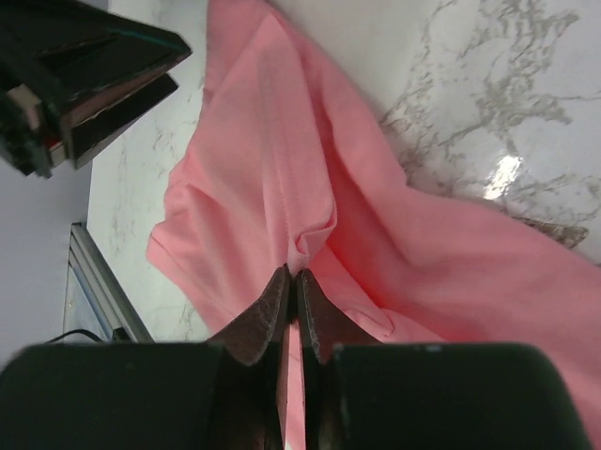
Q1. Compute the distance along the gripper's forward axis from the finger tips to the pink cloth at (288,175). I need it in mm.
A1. 52 millimetres.

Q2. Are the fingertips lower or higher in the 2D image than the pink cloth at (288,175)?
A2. Lower.

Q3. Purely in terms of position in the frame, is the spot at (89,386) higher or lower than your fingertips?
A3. Lower.

